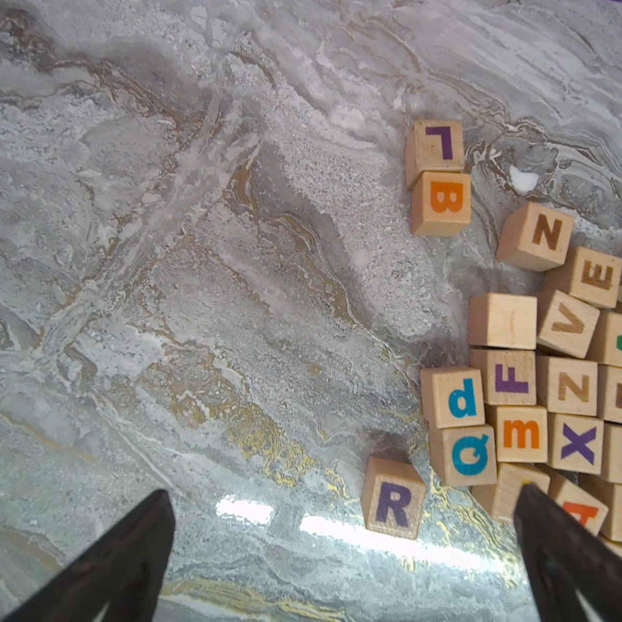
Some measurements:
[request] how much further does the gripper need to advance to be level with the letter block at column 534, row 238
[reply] Around 141 millimetres
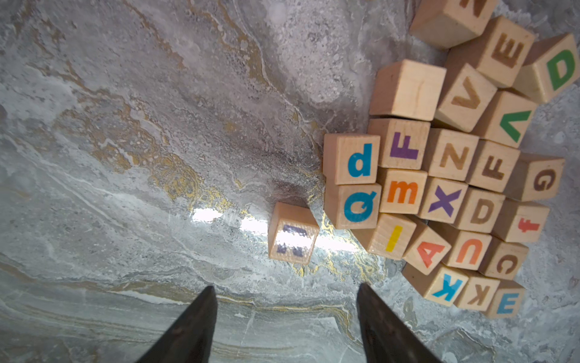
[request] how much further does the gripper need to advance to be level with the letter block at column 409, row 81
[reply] Around 71 millimetres
